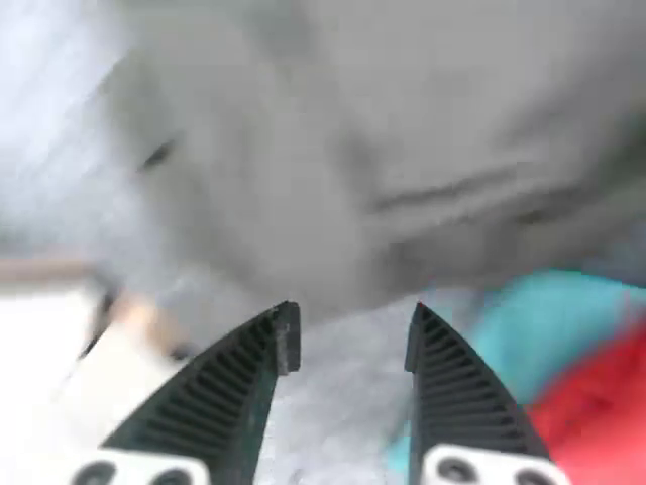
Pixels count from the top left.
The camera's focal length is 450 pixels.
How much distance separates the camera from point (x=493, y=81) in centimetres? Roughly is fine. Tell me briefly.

16 centimeters, roughly.

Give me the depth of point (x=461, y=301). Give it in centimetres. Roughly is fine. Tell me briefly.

Somewhere near 19 centimeters.

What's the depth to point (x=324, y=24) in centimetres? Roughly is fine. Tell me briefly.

15 centimeters from the camera.

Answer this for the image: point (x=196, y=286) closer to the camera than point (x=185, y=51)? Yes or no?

No.

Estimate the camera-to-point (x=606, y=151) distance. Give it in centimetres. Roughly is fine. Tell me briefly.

Maybe 17 centimeters.

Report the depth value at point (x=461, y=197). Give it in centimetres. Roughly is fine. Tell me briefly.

That's 17 centimeters.

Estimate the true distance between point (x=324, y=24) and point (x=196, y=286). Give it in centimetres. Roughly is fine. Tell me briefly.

That's roughly 11 centimeters.

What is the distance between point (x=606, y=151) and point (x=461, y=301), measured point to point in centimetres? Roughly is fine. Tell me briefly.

Around 8 centimeters.

